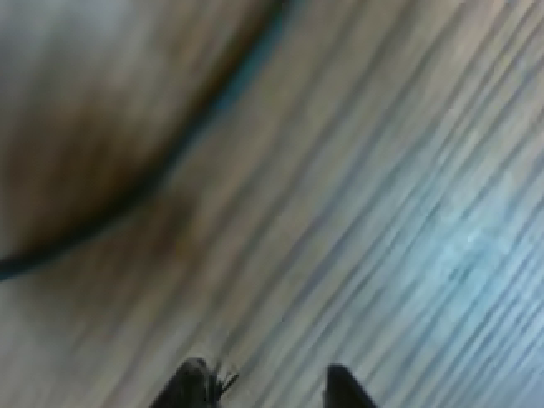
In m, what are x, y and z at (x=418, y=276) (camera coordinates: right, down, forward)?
(0.037, 0.018, 0.134)

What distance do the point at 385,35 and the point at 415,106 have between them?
17 mm

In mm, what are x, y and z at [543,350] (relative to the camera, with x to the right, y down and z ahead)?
(75, 40, 148)

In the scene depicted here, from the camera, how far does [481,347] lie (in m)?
0.144

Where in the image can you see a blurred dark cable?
(141, 196)

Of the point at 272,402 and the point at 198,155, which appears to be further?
the point at 272,402

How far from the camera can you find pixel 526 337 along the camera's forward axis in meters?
0.145

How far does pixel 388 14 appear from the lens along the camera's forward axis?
113 mm

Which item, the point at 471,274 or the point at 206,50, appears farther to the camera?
the point at 471,274

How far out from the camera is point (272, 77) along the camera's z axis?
11.4 cm

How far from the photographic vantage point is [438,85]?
119 millimetres

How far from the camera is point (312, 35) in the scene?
0.112 meters

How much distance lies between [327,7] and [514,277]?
83mm

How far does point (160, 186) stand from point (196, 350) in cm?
4.3

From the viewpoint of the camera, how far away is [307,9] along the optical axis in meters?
0.110

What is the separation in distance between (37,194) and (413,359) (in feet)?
0.332

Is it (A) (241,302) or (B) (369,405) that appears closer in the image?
(B) (369,405)

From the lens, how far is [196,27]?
4.26 inches
